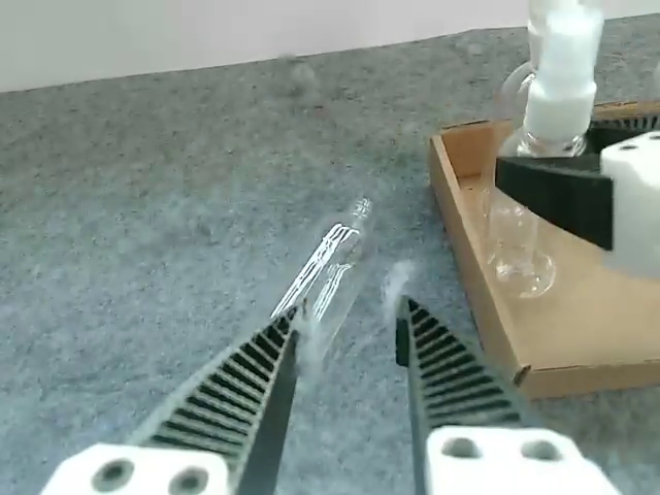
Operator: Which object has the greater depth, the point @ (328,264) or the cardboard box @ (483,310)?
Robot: The point @ (328,264).
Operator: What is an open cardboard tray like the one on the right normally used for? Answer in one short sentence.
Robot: It is normally used for holding or carrying a group of items together.
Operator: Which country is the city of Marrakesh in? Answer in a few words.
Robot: It is in Morocco.
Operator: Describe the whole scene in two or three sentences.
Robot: A clear, bottle-shaped object lies on a grey, felt-like surface, just beyond two ridged black gripper fingers. On the right is an open brown cardboard tray, with a clear bottle with a white top standing at it and part of another black and white gripper beside it. A plain pale wall or panel is visible at the back.
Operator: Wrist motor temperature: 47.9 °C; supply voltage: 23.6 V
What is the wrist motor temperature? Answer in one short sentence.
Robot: The wrist motor temperature is 47.9 °C.
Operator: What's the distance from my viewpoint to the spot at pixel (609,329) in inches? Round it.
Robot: Roughly 9in.
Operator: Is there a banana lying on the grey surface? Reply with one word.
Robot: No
